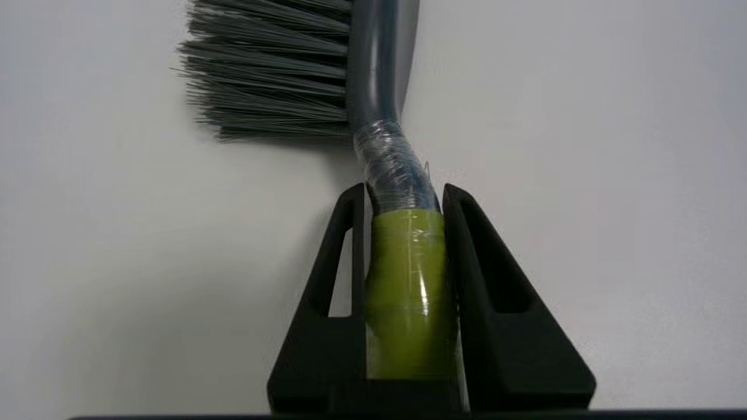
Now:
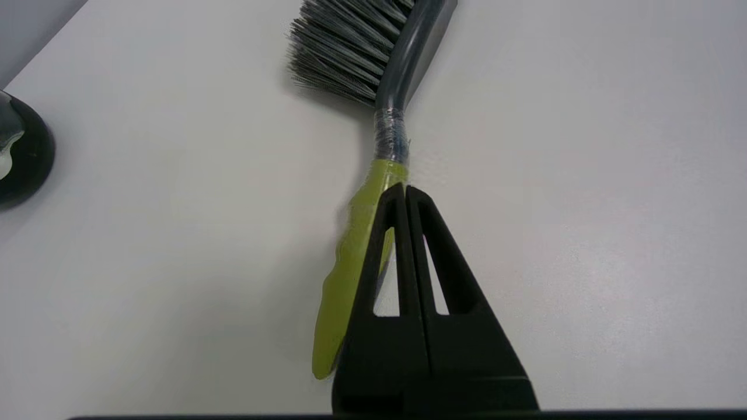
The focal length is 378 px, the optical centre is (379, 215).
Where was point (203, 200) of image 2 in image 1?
[30, 257]
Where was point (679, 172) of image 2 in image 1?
out of view
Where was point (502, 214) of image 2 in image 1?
[593, 357]
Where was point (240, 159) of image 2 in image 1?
[116, 189]
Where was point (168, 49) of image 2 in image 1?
out of view
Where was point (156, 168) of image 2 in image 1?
out of view
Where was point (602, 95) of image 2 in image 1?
out of view
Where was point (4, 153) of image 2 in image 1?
out of view
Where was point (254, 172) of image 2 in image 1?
[135, 216]
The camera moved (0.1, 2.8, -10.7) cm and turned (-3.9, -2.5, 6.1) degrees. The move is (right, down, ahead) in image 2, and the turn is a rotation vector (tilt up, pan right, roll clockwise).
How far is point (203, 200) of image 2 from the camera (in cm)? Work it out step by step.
Same point in image 1: (30, 257)
Lens distortion: small
With the camera's turn undone = (30, 257) rotated by (3.9, 2.5, -6.1) degrees = (67, 264)
Shift in x = 67 - 203 = -136 px
Pixels from centre = 67 - 379 = -312 px
Depth = (focal length * move right - pixels from centre * move ahead) / shift = (378 * 0.1 - (-312) * (-10.7)) / (-136) = (37.8 - 3338.4) / (-136) = -3300.6 / (-136) = 24.3 cm
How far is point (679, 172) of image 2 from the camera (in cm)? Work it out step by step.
Same point in image 1: out of view, so can't triangulate
Estimated depth ~ 20.8 cm
